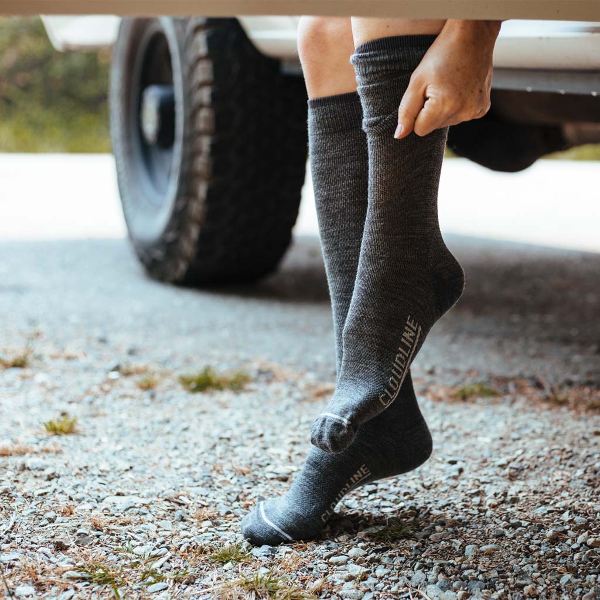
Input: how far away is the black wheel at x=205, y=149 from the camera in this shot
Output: 288.0 centimetres
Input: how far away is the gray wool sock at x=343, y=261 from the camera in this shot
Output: 164.7 centimetres
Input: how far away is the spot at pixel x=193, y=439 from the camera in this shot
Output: 199.3 centimetres
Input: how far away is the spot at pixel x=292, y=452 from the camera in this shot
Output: 193.5 centimetres
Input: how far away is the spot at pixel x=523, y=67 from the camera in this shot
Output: 208.0 centimetres
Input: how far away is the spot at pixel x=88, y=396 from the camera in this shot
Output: 221.2 centimetres
